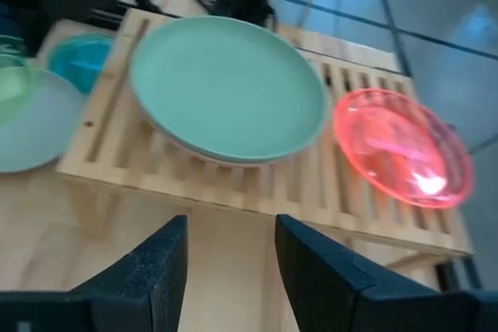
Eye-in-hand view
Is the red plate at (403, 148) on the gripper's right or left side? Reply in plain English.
With respect to the fingers, the red plate at (403, 148) is located on the right.

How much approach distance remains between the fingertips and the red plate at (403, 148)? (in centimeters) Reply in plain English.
Measured along the approach axis, the fingertips are short of the red plate at (403, 148) by 22.7 centimeters.

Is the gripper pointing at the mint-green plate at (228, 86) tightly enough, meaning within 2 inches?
yes

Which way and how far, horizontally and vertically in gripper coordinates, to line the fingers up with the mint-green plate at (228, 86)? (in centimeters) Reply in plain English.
To center the mint-green plate at (228, 86) on the tool axis, the gripper moves 1.1 centimeters right and 3.1 centimeters up.

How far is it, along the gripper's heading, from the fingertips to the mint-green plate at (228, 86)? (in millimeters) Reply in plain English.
Along the tool axis, the mint-green plate at (228, 86) sits beyond the tool tip by 199 millimeters.

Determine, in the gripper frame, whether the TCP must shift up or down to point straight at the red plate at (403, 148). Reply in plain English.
In the tool frame, pointing straight at the red plate at (403, 148) requires the gripper to move down.

